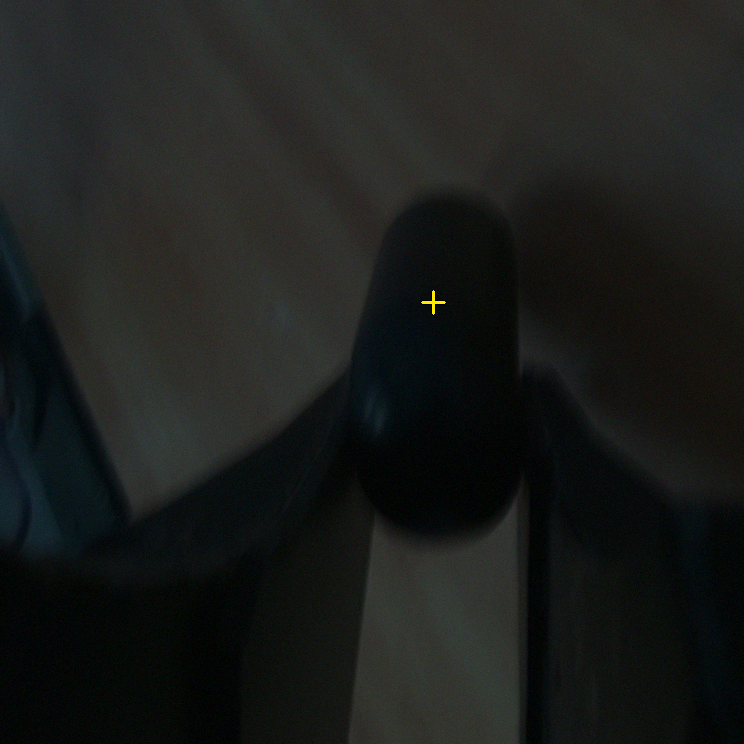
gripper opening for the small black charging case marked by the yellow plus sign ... 23 millimeters
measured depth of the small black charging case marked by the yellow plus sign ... 113 millimeters
